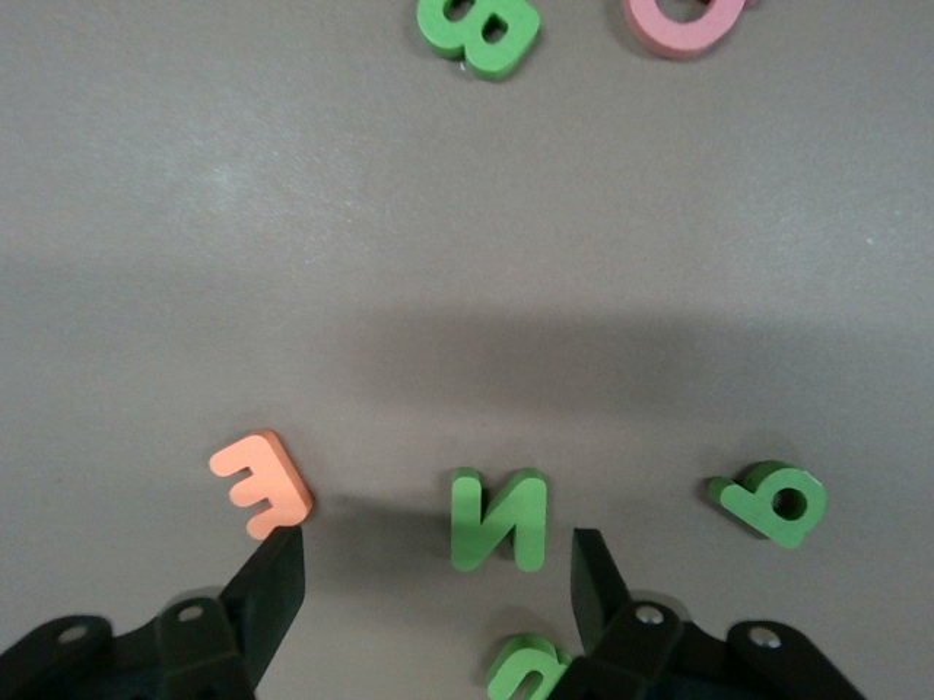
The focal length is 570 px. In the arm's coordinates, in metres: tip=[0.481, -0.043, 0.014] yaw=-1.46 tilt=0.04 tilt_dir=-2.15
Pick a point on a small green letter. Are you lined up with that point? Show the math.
Small green letter: pixel (517, 509)
Where the gripper would land: (438, 536)
Gap right in the image ≈ 0.025 m
Gap up in the image ≈ 0.011 m
Image right, in the arm's axes = (cos(yaw), sin(yaw)) = (cos(-1.46), sin(-1.46)) = (0.111, -0.994)
Image up, in the arm's axes = (-sin(yaw), cos(yaw)) = (0.994, 0.111)
Move = gap right * image right + gap up * image up = 0.025 * (0.111, -0.994) + 0.011 * (0.994, 0.111) = (0.014, -0.024) m
Goal = tip + move = (0.481, -0.043) + (0.014, -0.024) = (0.495, -0.067) m
Length of the move = sqrt(0.014^2 + (-0.024)^2) = 0.028 m
Lined up (within 0.02 m)? 0.028 >= 0.02, so no
